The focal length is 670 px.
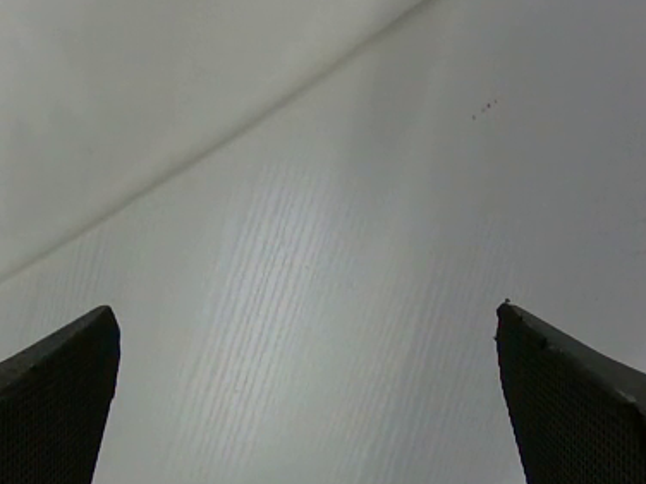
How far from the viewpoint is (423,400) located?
0.33 metres

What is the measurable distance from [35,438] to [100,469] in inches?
12.43

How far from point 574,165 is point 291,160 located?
13.8 cm

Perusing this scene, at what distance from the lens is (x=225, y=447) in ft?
1.19

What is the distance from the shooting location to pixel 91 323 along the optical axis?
130 millimetres

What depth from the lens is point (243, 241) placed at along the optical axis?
1.171ft

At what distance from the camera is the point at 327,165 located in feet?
1.12

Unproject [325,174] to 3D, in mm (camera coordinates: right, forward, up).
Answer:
(1, 342, 35)

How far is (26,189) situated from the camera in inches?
15.81

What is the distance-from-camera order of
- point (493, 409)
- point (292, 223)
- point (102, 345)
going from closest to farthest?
point (102, 345), point (493, 409), point (292, 223)

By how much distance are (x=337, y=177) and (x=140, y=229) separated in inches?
4.69

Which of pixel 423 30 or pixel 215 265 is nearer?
pixel 423 30

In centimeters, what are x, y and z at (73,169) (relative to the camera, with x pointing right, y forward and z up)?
(-14.7, 39.1, 4.3)

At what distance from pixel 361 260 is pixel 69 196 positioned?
0.18 m

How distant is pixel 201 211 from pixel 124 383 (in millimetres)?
109

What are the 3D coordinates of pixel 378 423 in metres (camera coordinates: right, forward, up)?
(0.027, 0.335, -0.089)

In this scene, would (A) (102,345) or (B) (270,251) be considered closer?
(A) (102,345)

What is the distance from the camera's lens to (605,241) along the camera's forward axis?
301 mm

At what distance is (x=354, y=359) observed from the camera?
33.9 cm

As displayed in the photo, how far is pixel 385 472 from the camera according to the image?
0.34 m

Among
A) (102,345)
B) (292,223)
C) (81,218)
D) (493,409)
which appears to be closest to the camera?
(102,345)

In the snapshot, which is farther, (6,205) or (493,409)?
(6,205)

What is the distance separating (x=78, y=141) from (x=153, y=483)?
7.88 inches
